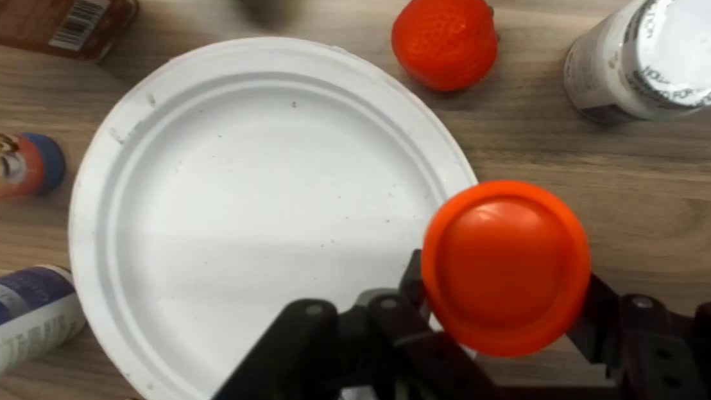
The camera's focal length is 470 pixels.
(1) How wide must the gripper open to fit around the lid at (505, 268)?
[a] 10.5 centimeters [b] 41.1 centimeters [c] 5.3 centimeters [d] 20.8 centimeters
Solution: c
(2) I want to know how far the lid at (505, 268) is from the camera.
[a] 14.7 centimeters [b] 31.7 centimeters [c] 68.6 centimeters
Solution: a
